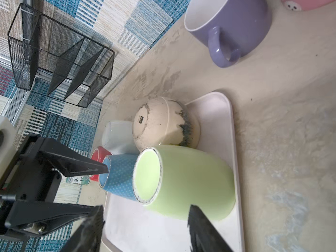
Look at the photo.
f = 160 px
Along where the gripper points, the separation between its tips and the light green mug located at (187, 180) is 7 centimetres.
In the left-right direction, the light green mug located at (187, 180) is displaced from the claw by 4 centimetres right.
